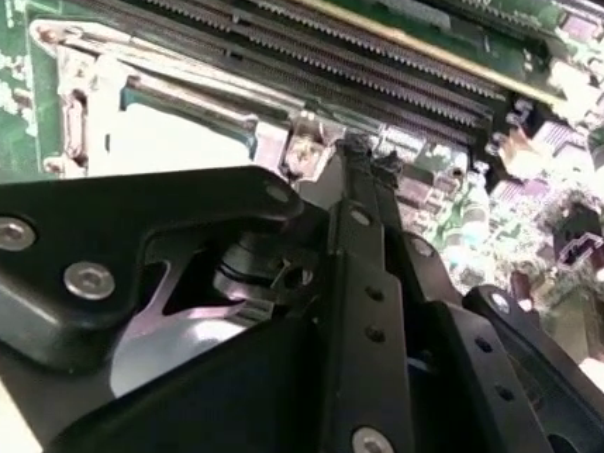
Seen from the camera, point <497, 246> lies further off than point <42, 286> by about 11.3 centimetres.
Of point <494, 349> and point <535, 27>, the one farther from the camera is point <535, 27>.
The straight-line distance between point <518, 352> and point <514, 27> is 7.5 centimetres.
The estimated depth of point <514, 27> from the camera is 13.0 centimetres.
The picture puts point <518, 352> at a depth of 10.7 centimetres.
